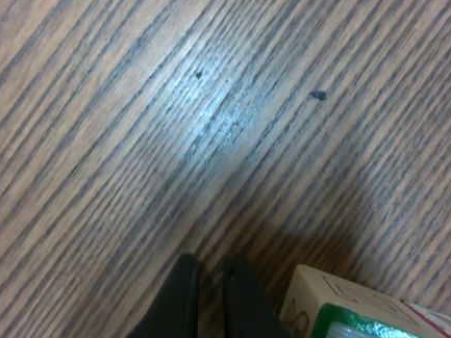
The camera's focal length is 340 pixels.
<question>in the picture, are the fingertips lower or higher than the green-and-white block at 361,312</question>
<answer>Higher.</answer>
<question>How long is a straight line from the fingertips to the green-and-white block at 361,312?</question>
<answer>Approximately 4.2cm.</answer>
